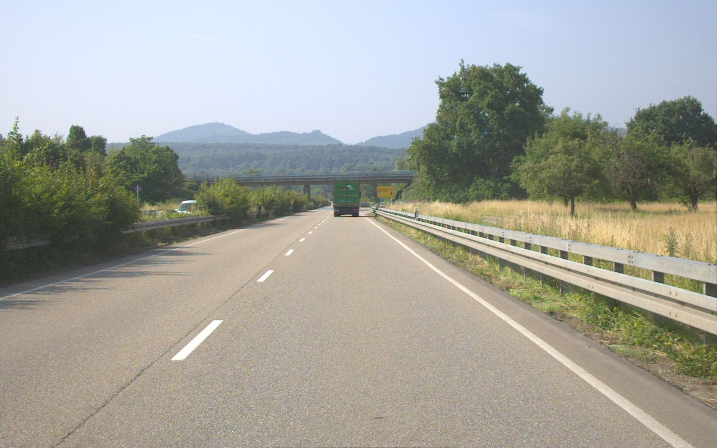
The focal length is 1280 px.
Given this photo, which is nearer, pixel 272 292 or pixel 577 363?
pixel 577 363

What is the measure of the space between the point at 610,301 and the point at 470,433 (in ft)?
27.1

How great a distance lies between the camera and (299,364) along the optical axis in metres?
11.9

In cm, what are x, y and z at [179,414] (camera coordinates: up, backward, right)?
(-137, -904, -125)

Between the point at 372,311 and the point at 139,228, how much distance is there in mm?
21593

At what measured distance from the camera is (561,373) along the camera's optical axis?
1138 cm

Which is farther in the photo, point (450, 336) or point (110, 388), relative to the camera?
point (450, 336)

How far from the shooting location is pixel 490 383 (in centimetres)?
1075

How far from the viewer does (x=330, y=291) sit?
21.2 metres

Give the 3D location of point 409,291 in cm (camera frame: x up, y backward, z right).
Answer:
(-119, -2132, 89)

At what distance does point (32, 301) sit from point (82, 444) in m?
11.3

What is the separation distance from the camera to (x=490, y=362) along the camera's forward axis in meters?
12.1

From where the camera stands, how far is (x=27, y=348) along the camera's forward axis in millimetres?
12959

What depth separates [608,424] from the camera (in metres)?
8.83

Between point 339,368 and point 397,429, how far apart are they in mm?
3133

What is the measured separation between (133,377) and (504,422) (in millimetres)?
3507

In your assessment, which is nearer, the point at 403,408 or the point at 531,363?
the point at 403,408

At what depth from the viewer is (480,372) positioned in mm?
11472

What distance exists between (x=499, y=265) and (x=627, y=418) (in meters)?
20.7

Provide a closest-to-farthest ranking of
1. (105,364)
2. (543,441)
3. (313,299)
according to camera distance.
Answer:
(543,441), (105,364), (313,299)

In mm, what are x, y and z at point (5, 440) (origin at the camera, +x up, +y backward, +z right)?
(-1382, -8052, -2209)

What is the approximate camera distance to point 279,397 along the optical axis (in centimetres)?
998

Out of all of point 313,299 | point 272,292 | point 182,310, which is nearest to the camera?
point 182,310
